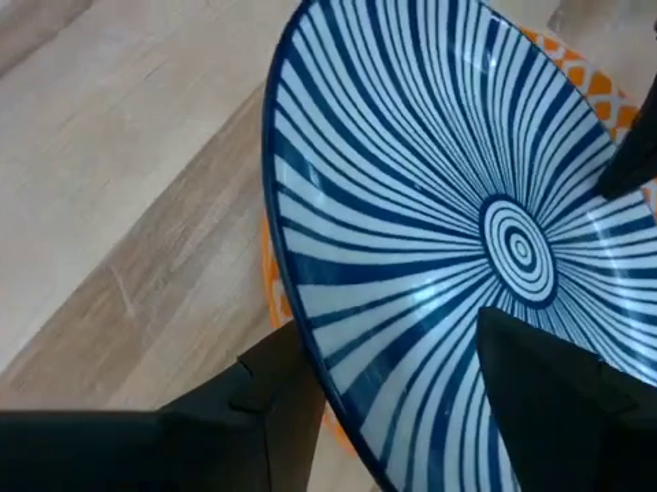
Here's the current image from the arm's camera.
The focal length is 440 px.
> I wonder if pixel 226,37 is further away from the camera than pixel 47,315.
yep
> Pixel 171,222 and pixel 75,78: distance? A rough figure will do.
about 66 mm
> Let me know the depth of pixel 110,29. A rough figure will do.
about 183 mm
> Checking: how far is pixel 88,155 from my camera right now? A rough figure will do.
about 174 mm
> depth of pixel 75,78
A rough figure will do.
about 177 mm
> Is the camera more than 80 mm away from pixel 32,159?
yep
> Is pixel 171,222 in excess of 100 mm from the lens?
yep
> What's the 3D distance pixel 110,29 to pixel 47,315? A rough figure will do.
about 113 mm
